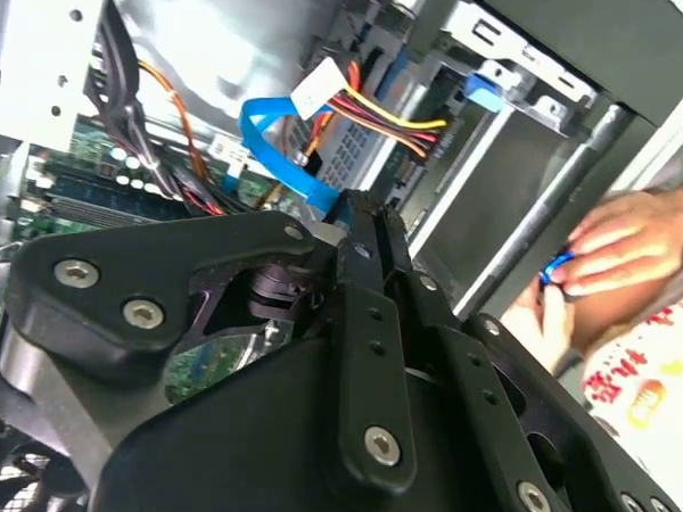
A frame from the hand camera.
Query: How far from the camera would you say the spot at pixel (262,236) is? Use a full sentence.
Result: The estimated depth of the spot at pixel (262,236) from the camera is 4.1 in.
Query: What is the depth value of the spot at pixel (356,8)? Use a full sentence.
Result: The spot at pixel (356,8) lies at roughly 10.3 in from the camera.
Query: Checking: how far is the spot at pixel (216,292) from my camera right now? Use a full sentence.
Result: Relative to the camera, the spot at pixel (216,292) sits at a depth of 3.9 in.
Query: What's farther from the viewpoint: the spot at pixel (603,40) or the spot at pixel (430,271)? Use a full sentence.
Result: Comparing the spot at pixel (603,40) with the spot at pixel (430,271), the object at greater depth is the spot at pixel (430,271).
